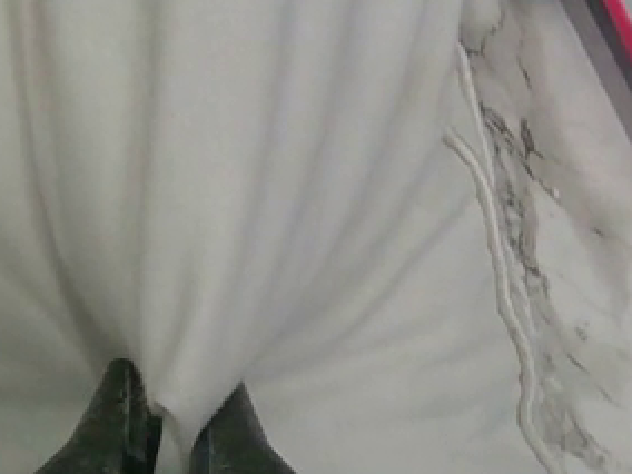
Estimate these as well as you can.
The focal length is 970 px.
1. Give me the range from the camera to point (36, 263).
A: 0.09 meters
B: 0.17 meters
B
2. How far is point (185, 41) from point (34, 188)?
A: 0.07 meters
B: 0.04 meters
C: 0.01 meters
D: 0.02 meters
B
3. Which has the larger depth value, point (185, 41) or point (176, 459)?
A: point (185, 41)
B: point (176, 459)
A
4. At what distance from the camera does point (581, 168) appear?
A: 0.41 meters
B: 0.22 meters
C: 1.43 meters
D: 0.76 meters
A
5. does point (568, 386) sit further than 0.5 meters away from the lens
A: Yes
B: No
B
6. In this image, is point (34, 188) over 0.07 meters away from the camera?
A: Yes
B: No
A
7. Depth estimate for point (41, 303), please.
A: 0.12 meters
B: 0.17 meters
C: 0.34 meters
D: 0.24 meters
B
